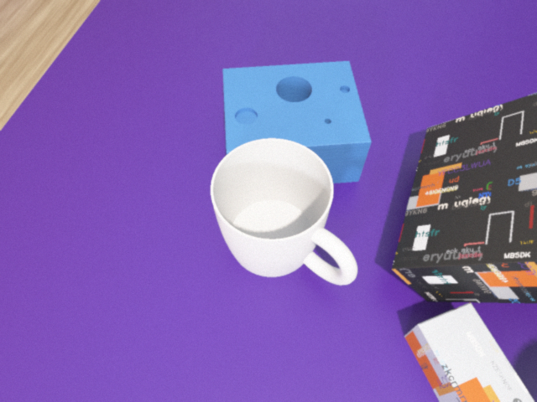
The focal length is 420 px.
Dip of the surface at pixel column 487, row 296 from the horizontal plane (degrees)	90°
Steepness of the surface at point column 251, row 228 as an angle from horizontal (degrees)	0°
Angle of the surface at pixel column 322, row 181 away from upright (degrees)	1°
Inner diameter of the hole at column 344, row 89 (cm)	0.8 cm
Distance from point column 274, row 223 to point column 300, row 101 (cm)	9.1 cm
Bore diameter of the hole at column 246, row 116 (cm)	1.6 cm
